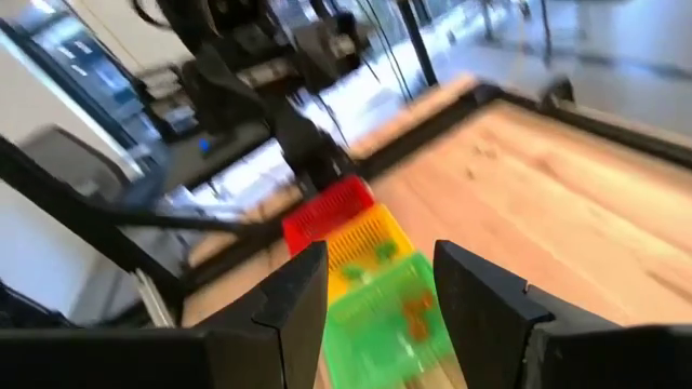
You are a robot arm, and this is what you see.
The surface at 310,51 has a depth from the camera of 0.267m.
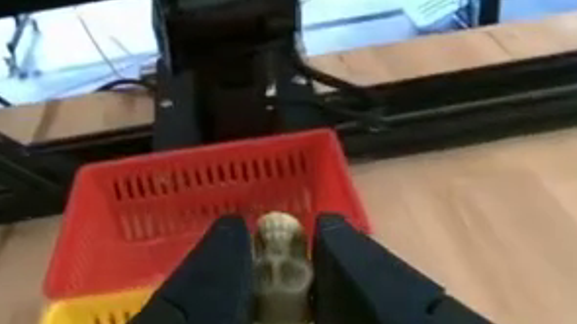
The surface at 450,190 has a depth from the camera of 0.409m.
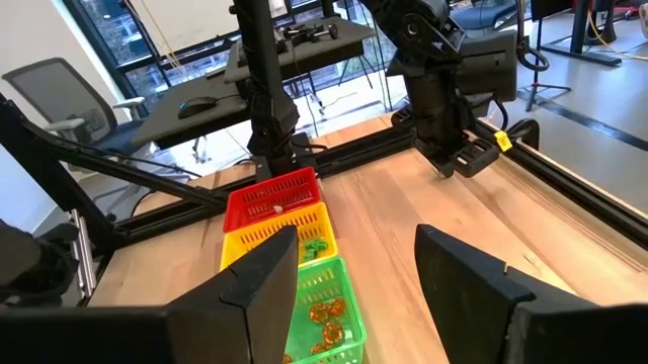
The surface at 200,56 has a depth from the camera of 2.830m.
